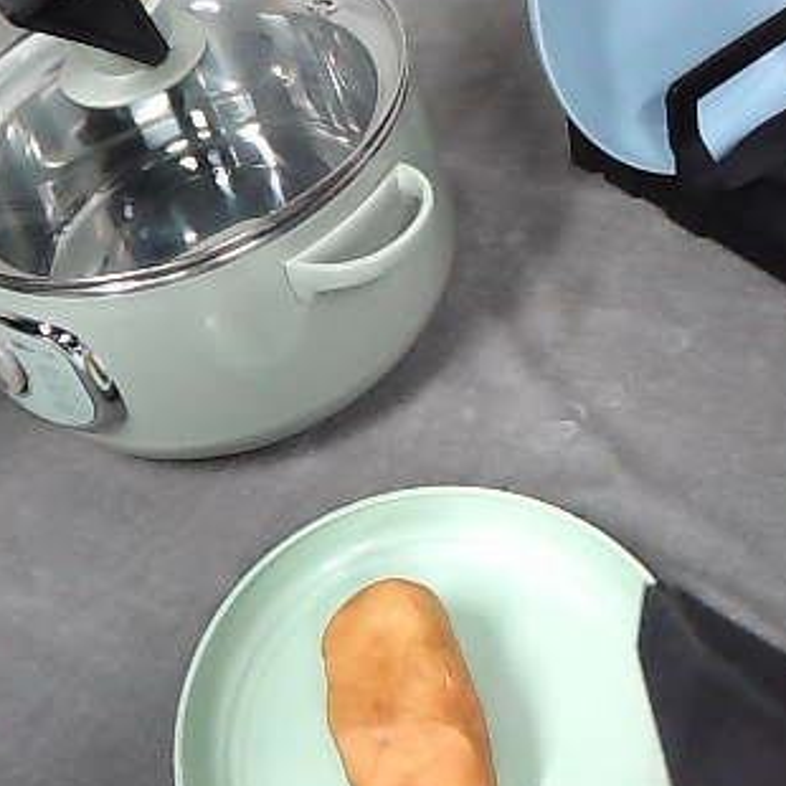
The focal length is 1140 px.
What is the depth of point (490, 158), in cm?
66.3
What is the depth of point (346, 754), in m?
0.407
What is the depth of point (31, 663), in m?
0.521
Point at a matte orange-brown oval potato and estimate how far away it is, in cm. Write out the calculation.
Pixel: (404, 708)
Opposite edges: (336, 737), (472, 689)
Apparent size = √((472 - 336)² + (737 - 689)²) = 144 px
Physical size ≈ 5.1 cm
Distance = focal length × physical size / apparent size = 1140 × 5.1 / 144 = 40.4 cm
